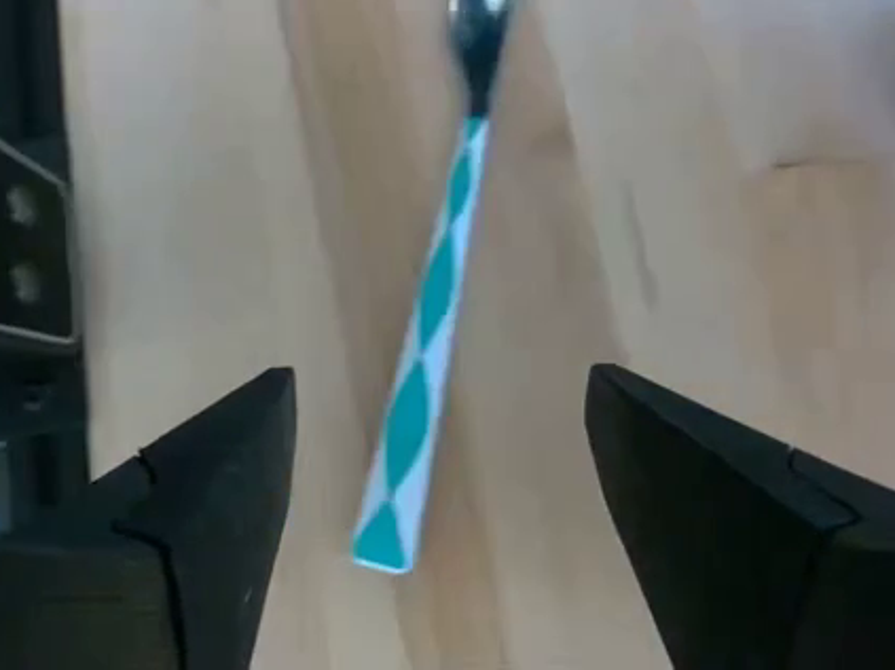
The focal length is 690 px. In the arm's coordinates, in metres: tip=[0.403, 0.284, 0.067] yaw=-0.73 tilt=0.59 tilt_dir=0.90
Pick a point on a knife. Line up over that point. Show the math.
Knife: pixel (434, 311)
Spot straight below the gripper: (443, 417)
Gap right in the picture ≈ -0.001 m
Gap up in the picture ≈ 0.027 m
Picture right, in the arm's axes = (cos(yaw), sin(yaw)) = (cos(-0.73), sin(-0.73)) = (0.745, -0.667)
Picture up, in the arm's axes = (-sin(yaw), cos(yaw)) = (0.667, 0.745)
Move = gap right × picture right + gap up × picture up = -0.001 × (0.745, -0.667) + 0.027 × (0.667, 0.745) = (0.017, 0.021) m
New position = tip + move = (0.403, 0.284) + (0.017, 0.021) = (0.420, 0.305) m
Length of the move = √(0.017² + 0.021²) = 0.027 m
Lined up before the move (within 0.02 m)? 0.027 ≥ 0.02, so no
